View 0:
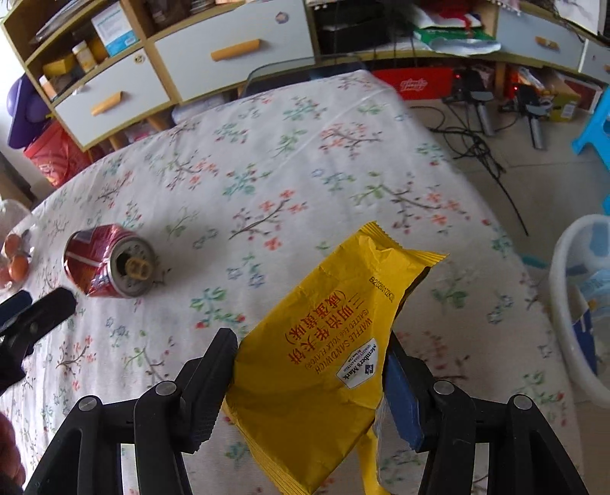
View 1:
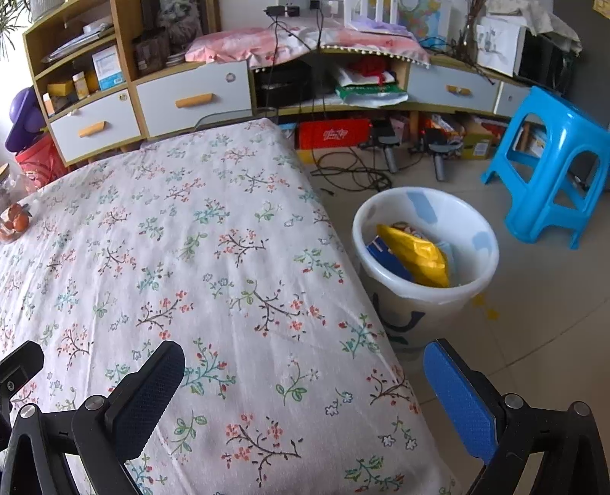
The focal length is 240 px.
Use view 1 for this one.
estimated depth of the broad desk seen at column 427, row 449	14cm.
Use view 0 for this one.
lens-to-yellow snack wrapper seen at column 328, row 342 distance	10cm.
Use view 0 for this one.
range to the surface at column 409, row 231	18cm.
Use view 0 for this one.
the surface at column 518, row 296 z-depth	14cm.
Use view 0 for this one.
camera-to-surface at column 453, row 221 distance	18cm.
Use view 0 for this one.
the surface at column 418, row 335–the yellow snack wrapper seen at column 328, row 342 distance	7cm.
